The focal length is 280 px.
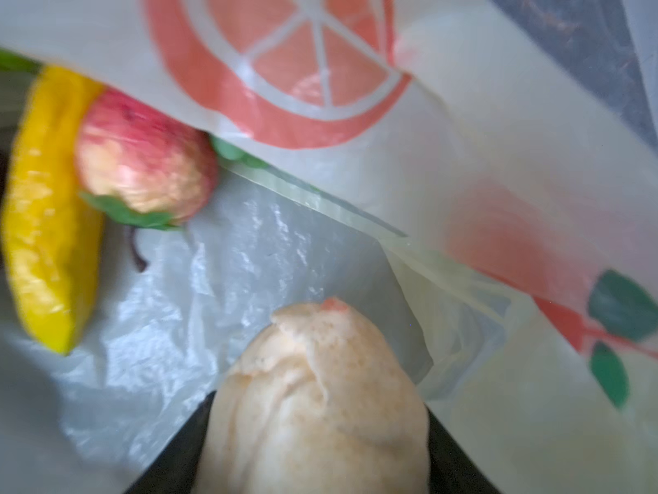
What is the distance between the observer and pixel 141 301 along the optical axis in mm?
137

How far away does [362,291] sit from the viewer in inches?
6.81

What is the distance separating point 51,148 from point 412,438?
153mm

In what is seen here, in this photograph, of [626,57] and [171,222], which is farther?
[626,57]

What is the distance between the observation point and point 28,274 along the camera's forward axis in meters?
0.102

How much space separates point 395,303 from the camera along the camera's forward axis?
0.589 feet

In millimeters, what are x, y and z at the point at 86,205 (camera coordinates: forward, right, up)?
(113, -103, 17)

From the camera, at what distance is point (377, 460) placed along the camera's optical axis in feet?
0.200

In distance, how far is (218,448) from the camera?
65mm

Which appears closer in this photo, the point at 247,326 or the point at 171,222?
the point at 171,222

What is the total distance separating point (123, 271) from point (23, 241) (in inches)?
1.56

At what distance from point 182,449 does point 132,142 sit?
0.092m

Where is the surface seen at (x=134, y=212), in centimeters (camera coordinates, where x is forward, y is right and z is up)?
(10.2, -7.5, 1.2)

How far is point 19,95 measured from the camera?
4.59 inches

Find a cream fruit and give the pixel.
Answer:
(313,363)

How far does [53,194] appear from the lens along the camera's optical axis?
10.2 centimetres

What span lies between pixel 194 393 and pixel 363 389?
11.9 centimetres

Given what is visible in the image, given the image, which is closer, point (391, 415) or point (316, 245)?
point (391, 415)
